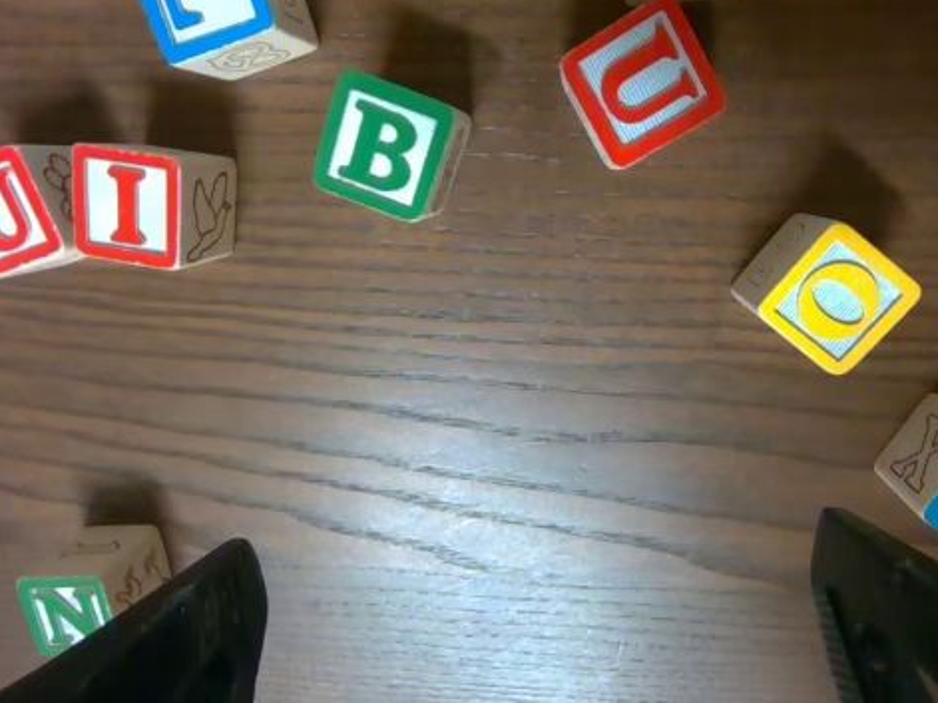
<question>In a pixel editor, which arrow, right or left, would you hold to drag a marker placed on the green-framed cube at (393, 144) over to the red-framed cube at (154, 194)?</question>
<answer>Left.</answer>
<question>Someone meant to say 'the right one' of the green-framed cube at (393, 144) and the red-framed cube at (154, 194), as the camera sees them, but said 'the left one' by mistake. Which did they intend, the green-framed cube at (393, 144) or the red-framed cube at (154, 194)?</question>
<answer>The green-framed cube.</answer>
